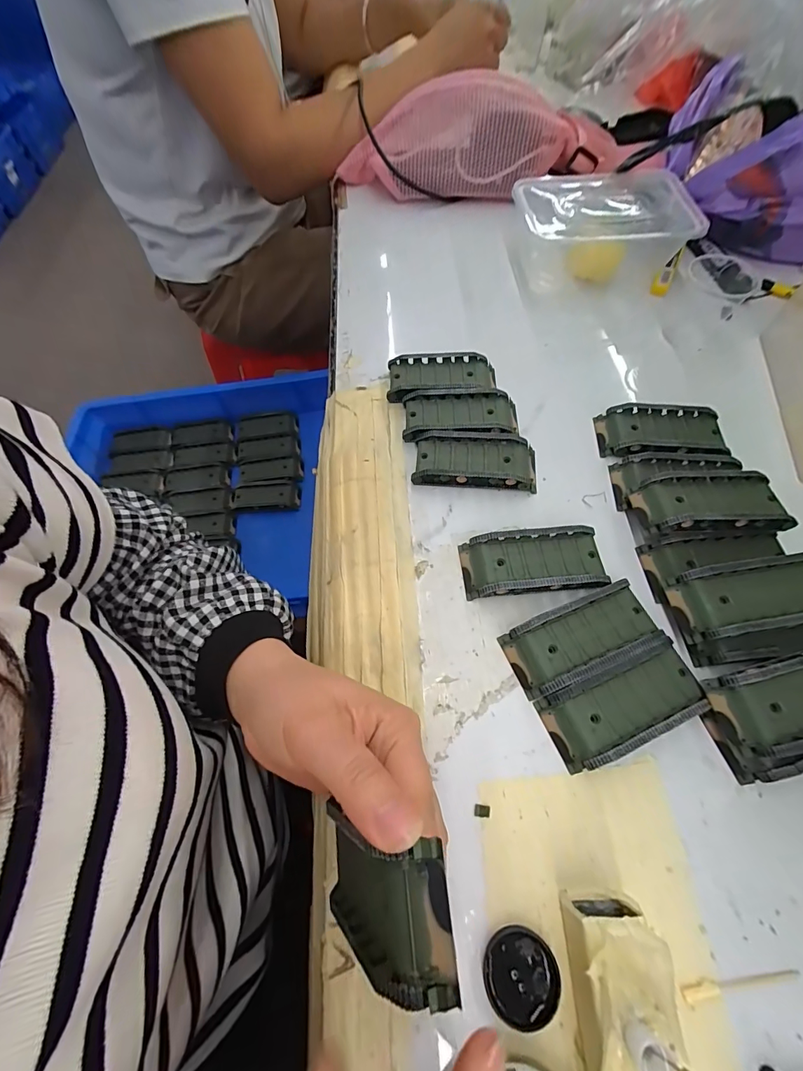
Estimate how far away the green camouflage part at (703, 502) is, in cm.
29.7
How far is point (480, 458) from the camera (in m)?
0.322
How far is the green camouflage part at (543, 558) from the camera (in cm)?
29.1
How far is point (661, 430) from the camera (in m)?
0.330
